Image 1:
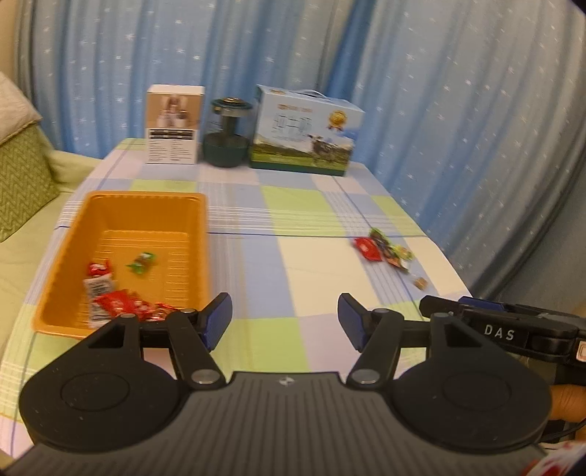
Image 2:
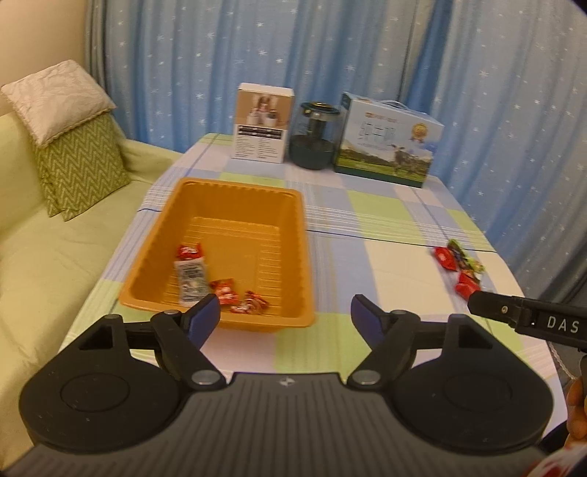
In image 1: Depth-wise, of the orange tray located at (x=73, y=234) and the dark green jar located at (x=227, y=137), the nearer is the orange tray.
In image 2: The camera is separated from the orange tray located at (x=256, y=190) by 457mm.
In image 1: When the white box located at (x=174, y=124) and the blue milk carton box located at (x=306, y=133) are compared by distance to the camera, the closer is the white box.
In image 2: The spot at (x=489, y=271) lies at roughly 475mm from the camera.
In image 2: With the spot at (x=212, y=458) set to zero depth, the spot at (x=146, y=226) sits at 397mm.
